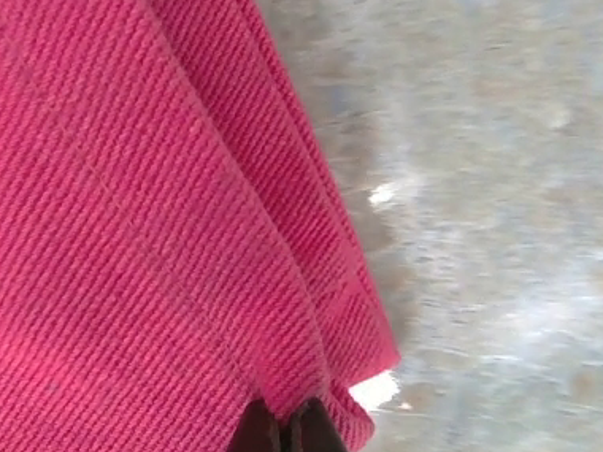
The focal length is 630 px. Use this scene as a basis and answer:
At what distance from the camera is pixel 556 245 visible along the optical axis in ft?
0.380

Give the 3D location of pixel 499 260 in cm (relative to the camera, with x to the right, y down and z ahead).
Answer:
(3.6, 0.6, 11.6)

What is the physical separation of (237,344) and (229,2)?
0.051m

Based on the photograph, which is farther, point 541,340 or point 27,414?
point 541,340

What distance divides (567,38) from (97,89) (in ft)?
0.249

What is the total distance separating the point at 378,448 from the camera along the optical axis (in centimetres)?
12.6

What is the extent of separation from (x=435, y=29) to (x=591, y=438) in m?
0.089

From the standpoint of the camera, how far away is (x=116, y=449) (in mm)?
101

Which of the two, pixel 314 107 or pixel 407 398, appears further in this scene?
pixel 407 398

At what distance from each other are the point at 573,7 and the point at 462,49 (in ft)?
0.063

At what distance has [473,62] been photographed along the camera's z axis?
0.103m

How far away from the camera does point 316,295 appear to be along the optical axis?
0.334 ft

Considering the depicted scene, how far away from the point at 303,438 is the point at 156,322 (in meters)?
0.032

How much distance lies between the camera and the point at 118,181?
3.62 inches

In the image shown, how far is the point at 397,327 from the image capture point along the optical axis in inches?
4.63

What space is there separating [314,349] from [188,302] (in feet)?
0.068

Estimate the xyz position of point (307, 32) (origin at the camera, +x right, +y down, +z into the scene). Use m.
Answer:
(0.001, -0.031, 0.098)

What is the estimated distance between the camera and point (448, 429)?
0.126 metres

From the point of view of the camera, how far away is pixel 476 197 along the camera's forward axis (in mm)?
111

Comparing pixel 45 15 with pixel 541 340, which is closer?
pixel 45 15

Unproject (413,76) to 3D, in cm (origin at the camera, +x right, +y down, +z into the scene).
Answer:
(1.8, -2.5, 10.3)
